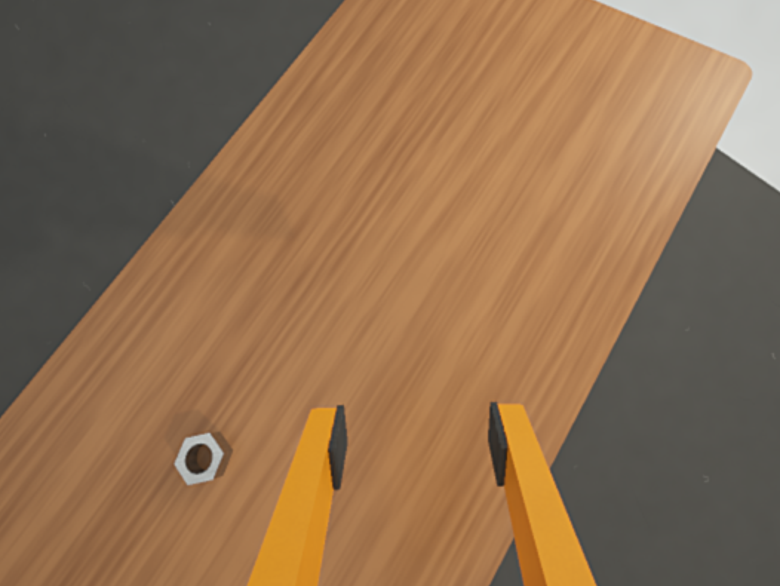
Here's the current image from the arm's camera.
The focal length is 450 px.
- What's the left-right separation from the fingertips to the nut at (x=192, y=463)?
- Left by 10.1cm
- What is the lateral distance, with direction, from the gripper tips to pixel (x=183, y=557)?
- Left by 10.2cm
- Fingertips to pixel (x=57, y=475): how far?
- 19.8cm
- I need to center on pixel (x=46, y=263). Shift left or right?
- Left
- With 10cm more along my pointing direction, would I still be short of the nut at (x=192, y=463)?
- Nope
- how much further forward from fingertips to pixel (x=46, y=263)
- 13.0cm
